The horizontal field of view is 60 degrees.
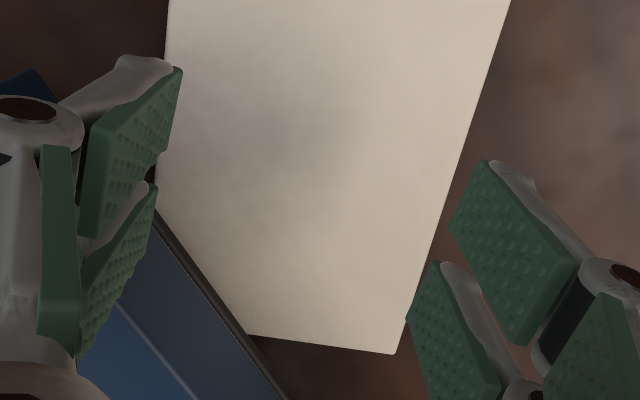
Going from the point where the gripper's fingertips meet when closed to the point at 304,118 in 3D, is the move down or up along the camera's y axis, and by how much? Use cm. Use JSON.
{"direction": "up", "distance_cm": 3.4}

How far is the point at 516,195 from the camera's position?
118mm

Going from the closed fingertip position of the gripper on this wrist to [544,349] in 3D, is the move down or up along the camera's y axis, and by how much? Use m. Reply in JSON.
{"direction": "down", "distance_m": 0.019}

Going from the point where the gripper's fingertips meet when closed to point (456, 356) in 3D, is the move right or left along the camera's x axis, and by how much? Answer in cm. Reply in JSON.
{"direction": "right", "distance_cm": 3.3}

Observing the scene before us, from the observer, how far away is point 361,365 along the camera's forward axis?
22.9 cm

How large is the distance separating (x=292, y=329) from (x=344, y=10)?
0.391 ft

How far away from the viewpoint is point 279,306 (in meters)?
0.212

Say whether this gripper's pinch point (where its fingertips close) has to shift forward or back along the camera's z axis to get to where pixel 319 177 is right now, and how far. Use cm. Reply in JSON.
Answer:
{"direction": "forward", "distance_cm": 6.1}

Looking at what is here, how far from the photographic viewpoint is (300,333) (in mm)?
218

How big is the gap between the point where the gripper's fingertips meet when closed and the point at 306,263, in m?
0.077

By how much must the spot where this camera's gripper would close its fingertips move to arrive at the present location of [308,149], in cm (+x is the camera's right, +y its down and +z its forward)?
(-0.1, -2.4, 5.6)

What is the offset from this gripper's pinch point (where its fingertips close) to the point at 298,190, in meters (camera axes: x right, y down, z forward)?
(-0.004, -0.011, 0.063)

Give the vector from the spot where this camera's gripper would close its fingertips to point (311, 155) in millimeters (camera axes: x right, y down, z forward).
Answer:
(0, -22, 57)

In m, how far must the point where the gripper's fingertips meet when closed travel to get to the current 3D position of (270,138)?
0.062

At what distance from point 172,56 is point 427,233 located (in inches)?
4.12

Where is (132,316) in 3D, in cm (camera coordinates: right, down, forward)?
(-4.8, 3.0, 14.5)

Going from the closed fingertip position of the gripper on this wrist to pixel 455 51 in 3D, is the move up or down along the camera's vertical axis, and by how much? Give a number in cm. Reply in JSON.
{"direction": "up", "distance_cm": 5.3}

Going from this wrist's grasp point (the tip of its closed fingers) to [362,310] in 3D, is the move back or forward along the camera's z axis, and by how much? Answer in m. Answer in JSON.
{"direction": "forward", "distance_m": 0.085}

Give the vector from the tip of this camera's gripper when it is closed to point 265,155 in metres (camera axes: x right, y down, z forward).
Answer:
(-0.015, -0.022, 0.057)

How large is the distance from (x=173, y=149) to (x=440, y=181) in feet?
0.296
